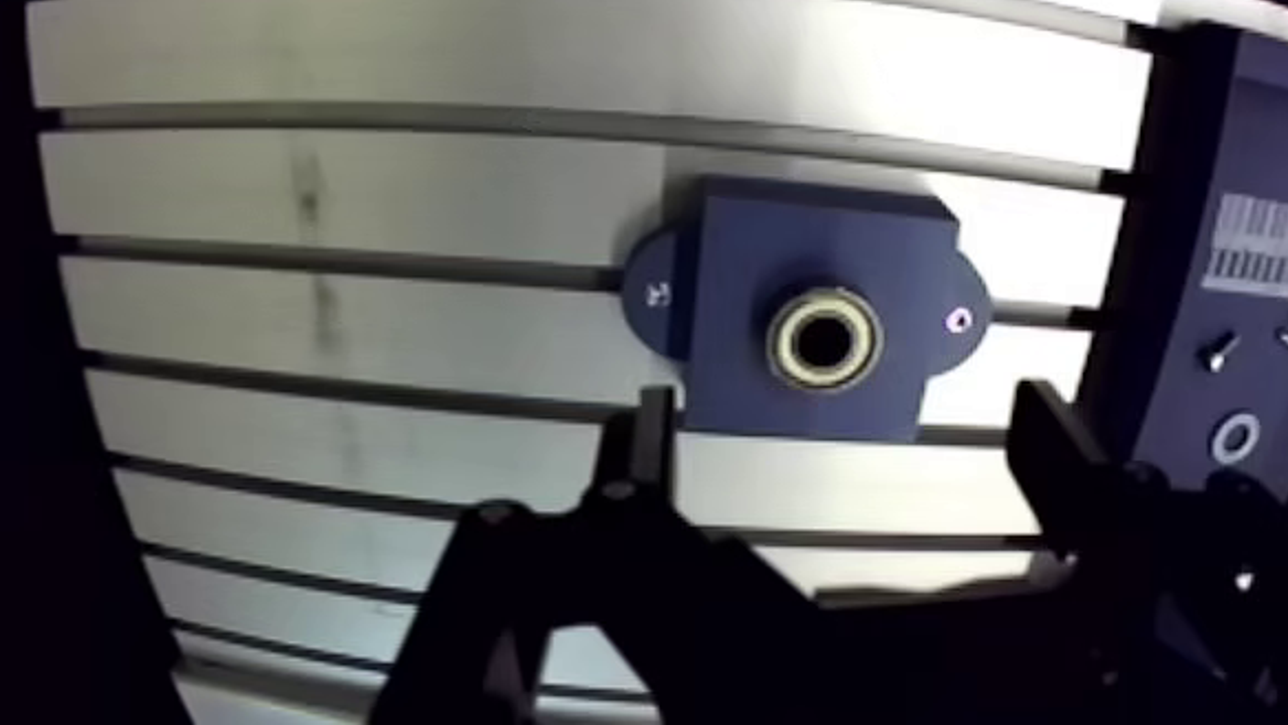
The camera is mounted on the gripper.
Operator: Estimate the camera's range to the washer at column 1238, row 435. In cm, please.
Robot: Approximately 28.9 centimetres
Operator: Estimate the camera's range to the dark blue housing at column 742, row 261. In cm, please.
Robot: Approximately 23.9 centimetres
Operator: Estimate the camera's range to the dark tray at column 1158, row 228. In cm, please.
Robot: Approximately 25.1 centimetres
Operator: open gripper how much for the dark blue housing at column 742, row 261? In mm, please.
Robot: Approximately 79 millimetres
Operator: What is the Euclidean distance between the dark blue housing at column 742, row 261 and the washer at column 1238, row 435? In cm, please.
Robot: Approximately 22.1 centimetres
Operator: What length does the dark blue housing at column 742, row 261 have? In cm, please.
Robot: Approximately 11.7 centimetres
